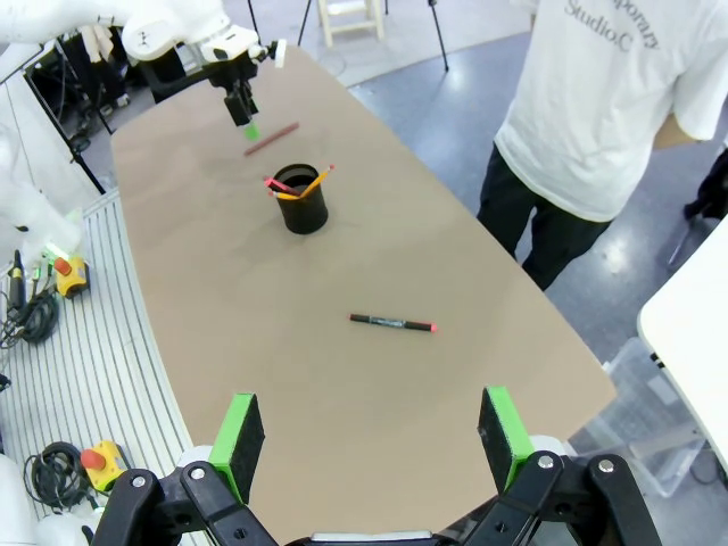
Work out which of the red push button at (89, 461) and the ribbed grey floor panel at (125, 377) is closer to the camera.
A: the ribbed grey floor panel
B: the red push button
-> B
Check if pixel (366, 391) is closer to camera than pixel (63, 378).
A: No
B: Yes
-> B
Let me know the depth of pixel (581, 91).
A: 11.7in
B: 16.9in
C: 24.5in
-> C
